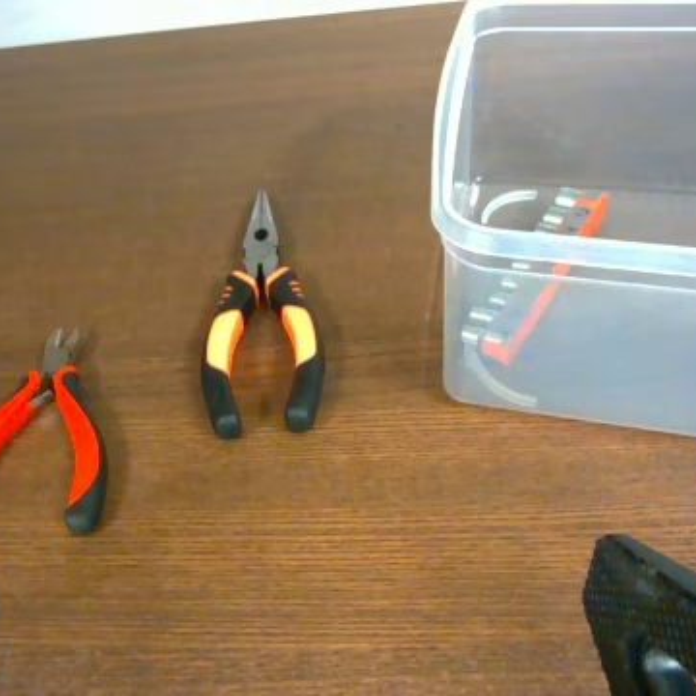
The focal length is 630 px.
To reach the orange-and-black-handled pliers at <49, 385>, which way would the container at <650, 126> need to slide across the image, right or left?

left

For reaching the container at <650, 126>, does the orange-and-black-handled pliers at <49, 385> go up or down in the picture?

up

